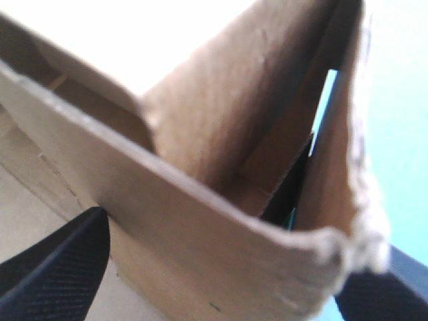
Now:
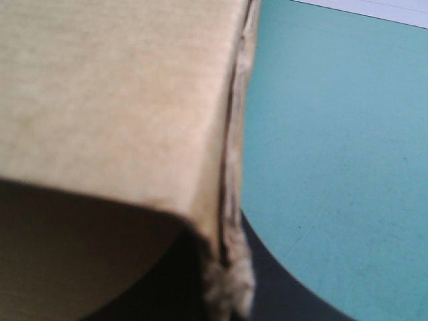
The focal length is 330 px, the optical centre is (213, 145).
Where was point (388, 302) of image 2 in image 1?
out of view
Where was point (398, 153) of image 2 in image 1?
out of view
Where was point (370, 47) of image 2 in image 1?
out of view
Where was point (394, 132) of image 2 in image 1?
out of view
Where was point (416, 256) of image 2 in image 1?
out of view
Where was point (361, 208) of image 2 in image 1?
out of view
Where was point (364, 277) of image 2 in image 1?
out of view
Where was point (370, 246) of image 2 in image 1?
out of view
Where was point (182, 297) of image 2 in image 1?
on the gripper
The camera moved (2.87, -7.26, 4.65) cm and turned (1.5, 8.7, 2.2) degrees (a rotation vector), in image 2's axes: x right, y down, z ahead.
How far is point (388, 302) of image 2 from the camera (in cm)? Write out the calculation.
Match in image 1: out of view, so can't triangulate
Estimated depth ~ 21.5 cm
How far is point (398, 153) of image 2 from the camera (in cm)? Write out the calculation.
Match in image 1: out of view, so can't triangulate
Estimated depth ~ 28.8 cm
